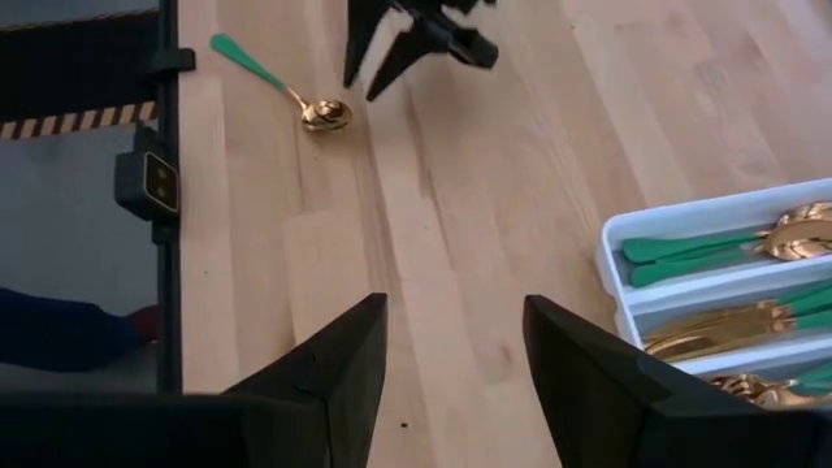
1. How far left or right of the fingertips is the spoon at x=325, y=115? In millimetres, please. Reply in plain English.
Lining my fingers up with the spoon at x=325, y=115 takes a sideways move of 103 millimetres to the left.
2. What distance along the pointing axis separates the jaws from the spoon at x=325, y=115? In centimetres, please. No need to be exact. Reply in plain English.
Along the tool axis, the spoon at x=325, y=115 sits beyond the tool tip by 34 centimetres.
